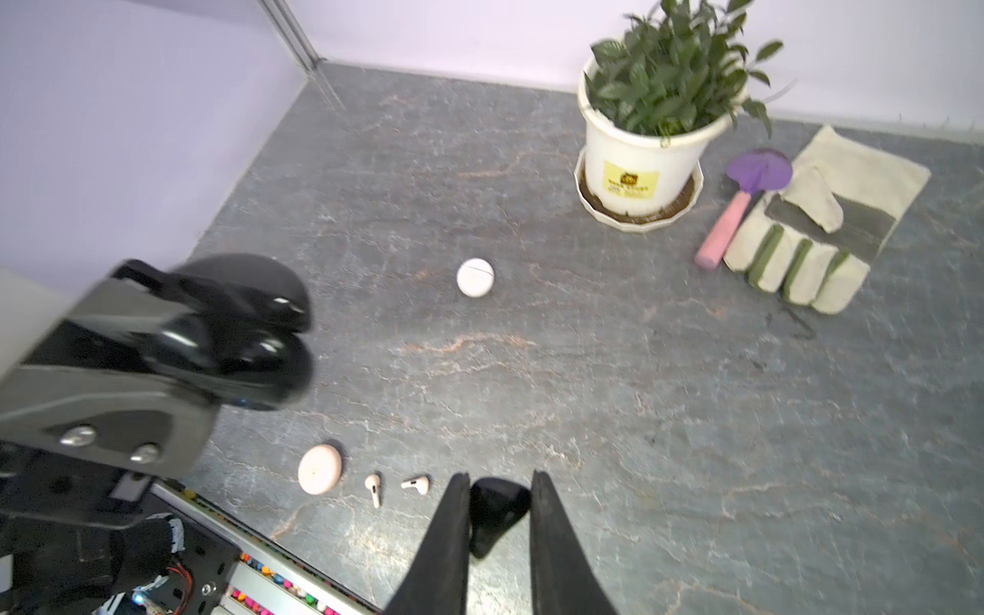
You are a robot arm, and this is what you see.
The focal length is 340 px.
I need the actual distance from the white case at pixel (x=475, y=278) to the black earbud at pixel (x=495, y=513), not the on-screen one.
376mm
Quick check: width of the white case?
52mm
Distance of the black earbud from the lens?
95mm
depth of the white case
462mm
